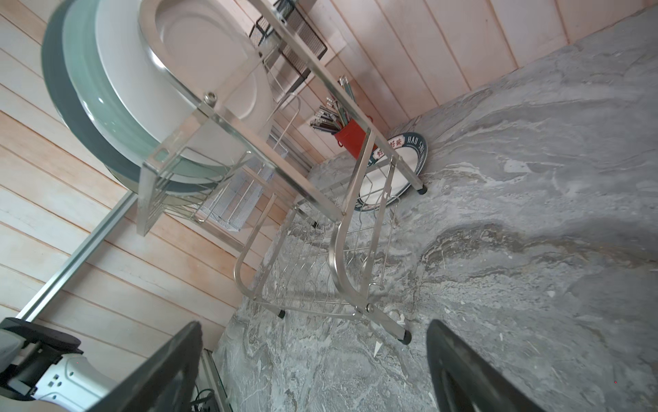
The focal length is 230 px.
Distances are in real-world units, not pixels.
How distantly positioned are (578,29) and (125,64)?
0.600m

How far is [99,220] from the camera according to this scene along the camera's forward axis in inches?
25.36

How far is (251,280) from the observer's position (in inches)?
33.25

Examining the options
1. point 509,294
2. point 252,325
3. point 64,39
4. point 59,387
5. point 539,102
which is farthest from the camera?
point 252,325

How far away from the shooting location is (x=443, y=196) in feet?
1.214

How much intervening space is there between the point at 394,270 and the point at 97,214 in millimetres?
785

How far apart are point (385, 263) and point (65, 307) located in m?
0.801

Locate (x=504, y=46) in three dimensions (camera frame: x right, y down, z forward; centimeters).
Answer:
(34.3, -26.0, 41.0)

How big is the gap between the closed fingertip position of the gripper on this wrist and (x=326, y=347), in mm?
333

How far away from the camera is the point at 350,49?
553 millimetres

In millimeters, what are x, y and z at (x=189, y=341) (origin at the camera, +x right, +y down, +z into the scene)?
(-42, 45, 79)

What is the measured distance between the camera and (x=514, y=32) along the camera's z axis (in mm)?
391

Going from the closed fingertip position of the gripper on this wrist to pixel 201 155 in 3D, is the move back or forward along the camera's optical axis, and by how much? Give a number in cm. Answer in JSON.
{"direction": "forward", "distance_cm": 13.1}

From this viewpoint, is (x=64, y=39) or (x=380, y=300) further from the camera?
(x=380, y=300)

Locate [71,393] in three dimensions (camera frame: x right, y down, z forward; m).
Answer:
(-0.420, 0.314, 0.400)

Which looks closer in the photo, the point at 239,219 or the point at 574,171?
the point at 574,171

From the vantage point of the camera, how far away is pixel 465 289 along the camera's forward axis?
0.884 feet

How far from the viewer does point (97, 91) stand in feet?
0.633

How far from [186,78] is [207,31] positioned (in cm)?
7.9

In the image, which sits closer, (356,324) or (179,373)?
(179,373)

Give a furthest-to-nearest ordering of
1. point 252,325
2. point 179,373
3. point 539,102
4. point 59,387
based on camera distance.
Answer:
point 252,325 > point 59,387 > point 539,102 > point 179,373

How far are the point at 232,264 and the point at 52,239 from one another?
461 millimetres

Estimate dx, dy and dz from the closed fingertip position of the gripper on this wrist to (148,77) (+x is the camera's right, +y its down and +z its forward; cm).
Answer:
(-13.7, -14.9, 10.0)

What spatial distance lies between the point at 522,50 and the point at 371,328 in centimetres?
51.1

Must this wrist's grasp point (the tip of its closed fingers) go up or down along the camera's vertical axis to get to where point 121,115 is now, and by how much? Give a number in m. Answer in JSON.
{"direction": "up", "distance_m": 0.120}

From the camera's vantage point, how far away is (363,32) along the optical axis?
20.07 inches

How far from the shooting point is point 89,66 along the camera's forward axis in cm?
18.9
